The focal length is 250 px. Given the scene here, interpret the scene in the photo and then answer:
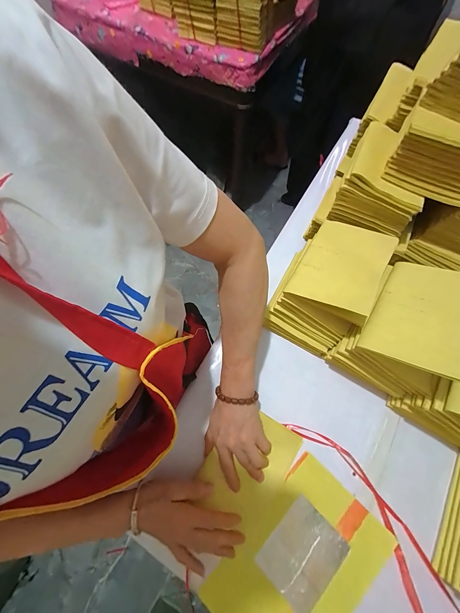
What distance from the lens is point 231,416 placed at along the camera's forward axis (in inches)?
13.56

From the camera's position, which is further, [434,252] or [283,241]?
[283,241]

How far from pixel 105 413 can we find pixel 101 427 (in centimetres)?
1.2

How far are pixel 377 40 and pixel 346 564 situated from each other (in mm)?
1467

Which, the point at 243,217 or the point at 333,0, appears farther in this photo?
the point at 333,0

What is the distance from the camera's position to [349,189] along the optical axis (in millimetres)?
388

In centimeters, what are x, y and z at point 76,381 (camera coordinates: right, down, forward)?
(-10.4, 5.1, 16.7)

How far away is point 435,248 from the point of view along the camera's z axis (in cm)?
43.1

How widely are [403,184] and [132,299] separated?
42.4 centimetres

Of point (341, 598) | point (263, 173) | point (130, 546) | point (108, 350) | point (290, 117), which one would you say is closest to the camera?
point (108, 350)

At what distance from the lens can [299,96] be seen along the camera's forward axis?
1.40 m

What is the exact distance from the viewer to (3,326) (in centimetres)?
14.1

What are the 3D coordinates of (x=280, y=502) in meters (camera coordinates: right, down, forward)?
(0.074, 0.287, 0.364)

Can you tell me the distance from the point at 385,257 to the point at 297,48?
1462mm

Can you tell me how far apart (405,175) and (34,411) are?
0.51 meters

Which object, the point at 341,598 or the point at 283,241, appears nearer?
the point at 341,598

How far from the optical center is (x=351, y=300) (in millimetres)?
330

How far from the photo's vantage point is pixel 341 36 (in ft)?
3.22

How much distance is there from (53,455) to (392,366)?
1.220ft

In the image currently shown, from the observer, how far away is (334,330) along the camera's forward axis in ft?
1.26

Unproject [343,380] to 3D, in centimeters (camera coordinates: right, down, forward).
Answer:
(19.6, 12.8, 42.8)

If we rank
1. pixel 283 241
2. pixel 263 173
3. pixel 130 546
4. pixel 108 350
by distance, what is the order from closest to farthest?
pixel 108 350
pixel 283 241
pixel 130 546
pixel 263 173

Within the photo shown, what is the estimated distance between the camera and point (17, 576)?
3.331 feet
